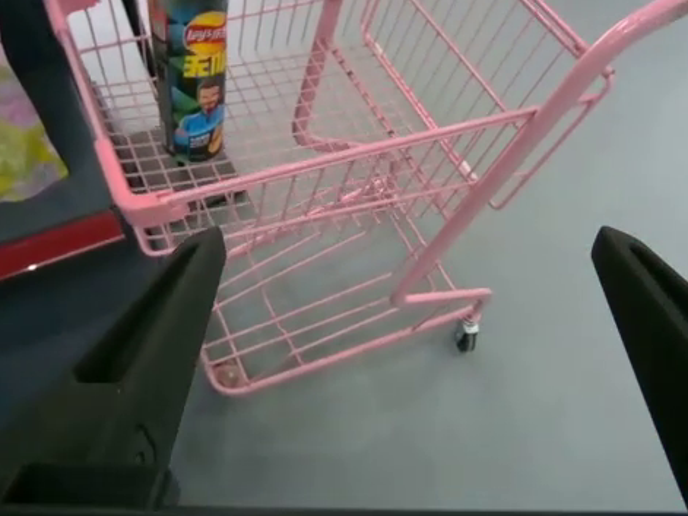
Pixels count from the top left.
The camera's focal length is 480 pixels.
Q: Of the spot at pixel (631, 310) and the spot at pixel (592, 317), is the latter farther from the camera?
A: Yes.
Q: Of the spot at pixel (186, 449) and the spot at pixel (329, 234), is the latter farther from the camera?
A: Yes.
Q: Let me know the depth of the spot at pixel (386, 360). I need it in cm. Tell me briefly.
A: The camera is 110.2 cm from the spot at pixel (386, 360).
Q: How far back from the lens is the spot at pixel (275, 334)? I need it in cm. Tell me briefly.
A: It's about 107.4 cm away.
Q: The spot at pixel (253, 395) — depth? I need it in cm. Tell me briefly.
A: It's about 102.8 cm away.
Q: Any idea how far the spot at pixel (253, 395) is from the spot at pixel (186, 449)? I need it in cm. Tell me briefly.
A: That's roughly 16.1 cm.
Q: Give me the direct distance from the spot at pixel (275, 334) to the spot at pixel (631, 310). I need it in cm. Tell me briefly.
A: ~101.0 cm
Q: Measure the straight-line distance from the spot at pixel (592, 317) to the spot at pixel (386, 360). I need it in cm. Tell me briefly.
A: Approximately 56.9 cm.
